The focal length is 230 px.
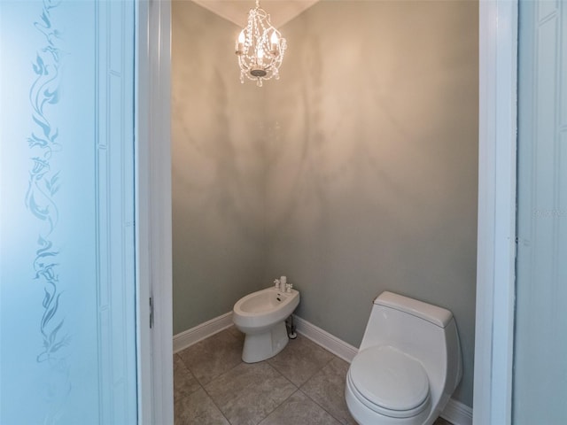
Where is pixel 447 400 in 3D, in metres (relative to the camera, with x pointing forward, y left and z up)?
(1.26, -0.90, -1.03)

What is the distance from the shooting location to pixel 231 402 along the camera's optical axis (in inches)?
58.7

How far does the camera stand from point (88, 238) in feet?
1.62

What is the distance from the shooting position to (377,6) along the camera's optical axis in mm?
1572

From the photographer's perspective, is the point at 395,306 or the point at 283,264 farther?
the point at 283,264

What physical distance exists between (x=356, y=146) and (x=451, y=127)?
583 mm

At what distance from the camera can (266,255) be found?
2527 millimetres

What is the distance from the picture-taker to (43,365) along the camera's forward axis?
44cm

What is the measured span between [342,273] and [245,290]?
3.57ft

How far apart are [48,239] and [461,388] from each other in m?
2.01

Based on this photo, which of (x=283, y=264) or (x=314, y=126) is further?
(x=283, y=264)

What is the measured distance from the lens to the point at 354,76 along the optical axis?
1.70 m

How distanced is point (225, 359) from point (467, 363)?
1673 millimetres

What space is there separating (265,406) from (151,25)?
195 centimetres

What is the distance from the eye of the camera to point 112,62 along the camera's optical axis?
1.69 ft

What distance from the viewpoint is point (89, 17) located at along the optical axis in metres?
0.48

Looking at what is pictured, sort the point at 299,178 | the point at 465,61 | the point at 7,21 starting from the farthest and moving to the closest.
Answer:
the point at 299,178
the point at 465,61
the point at 7,21

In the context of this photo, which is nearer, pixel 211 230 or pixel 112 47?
pixel 112 47

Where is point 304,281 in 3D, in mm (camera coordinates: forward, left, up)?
(2154, -196, -646)

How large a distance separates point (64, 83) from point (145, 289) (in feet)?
1.57

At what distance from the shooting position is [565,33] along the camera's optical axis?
0.44 m

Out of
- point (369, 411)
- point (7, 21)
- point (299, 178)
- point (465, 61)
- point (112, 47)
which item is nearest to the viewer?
point (7, 21)

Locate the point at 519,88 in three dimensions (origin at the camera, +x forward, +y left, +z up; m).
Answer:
(0.53, -0.54, 0.29)
